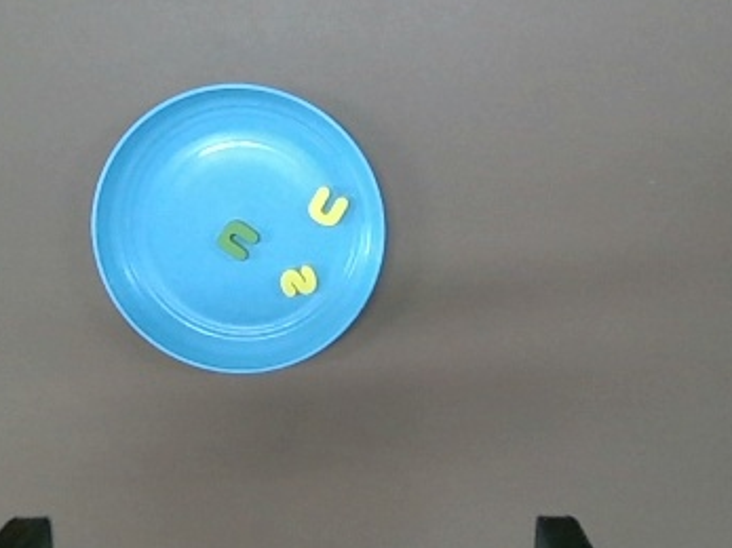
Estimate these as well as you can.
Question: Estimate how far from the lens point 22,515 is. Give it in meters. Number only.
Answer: 0.611

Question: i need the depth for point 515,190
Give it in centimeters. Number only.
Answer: 57.1

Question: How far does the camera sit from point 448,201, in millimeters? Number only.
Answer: 571

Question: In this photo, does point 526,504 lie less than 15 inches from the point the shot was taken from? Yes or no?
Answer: No

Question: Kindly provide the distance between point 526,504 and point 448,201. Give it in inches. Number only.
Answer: 9.2

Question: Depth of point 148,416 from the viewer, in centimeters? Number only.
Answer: 59.8

